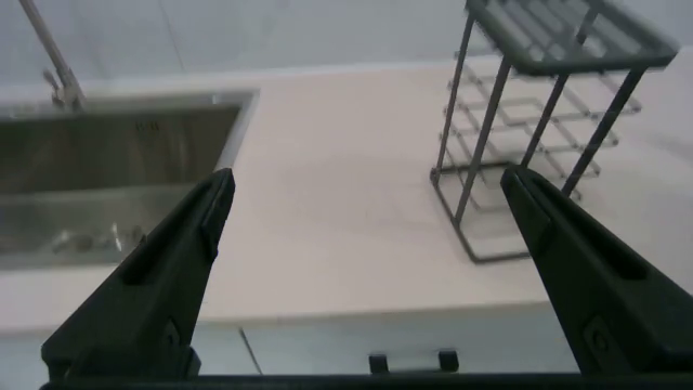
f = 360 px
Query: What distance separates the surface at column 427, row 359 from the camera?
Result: 413 millimetres
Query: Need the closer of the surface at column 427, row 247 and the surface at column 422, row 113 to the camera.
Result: The surface at column 427, row 247
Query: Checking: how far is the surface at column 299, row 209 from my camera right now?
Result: 425 millimetres
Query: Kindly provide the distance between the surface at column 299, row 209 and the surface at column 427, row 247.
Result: 156 millimetres
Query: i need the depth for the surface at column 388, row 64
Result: 763 millimetres
